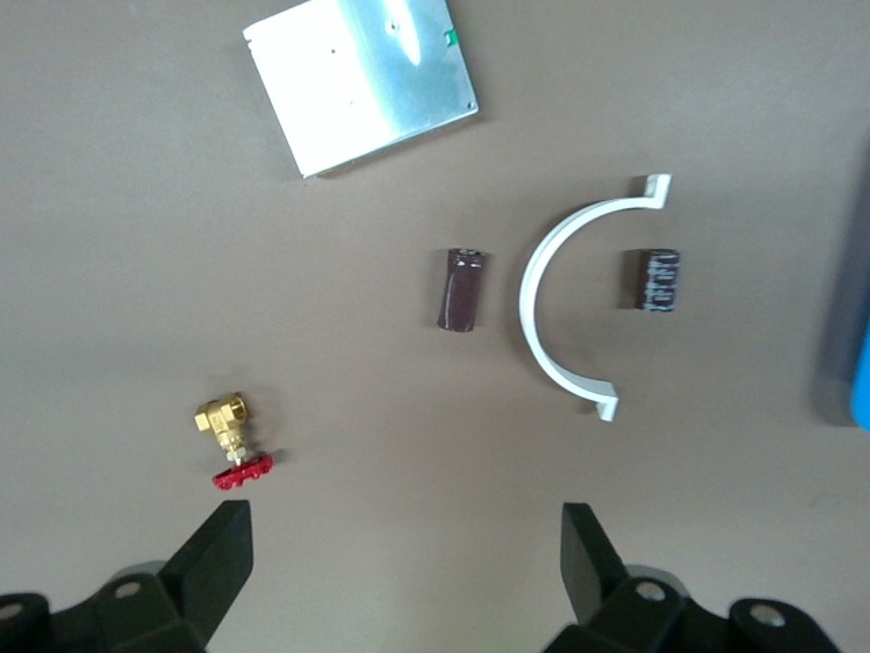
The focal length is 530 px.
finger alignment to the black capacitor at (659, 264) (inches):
right: 6.9 / up: 3.6
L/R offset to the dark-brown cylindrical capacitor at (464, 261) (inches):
right: 1.1
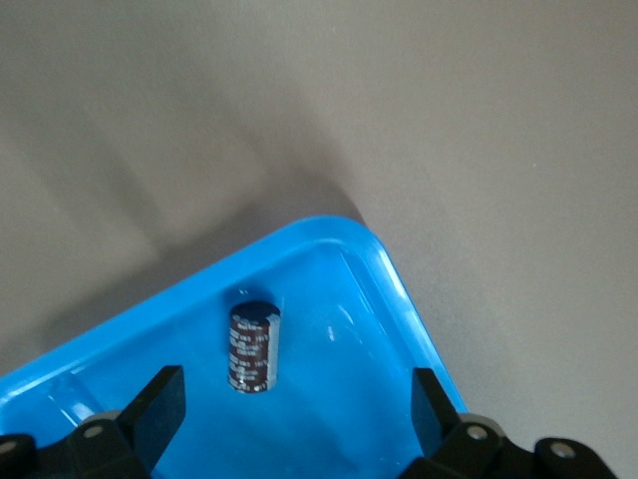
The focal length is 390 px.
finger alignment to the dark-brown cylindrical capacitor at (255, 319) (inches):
left: 1.0 / up: 0.6
